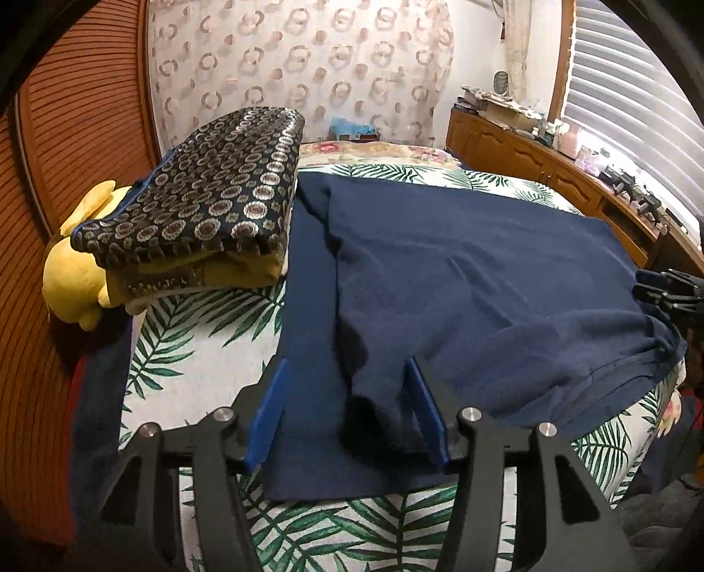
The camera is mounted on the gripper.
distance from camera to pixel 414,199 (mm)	289
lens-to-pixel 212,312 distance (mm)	179
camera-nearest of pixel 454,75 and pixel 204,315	pixel 204,315
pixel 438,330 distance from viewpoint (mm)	160
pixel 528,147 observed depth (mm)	1211
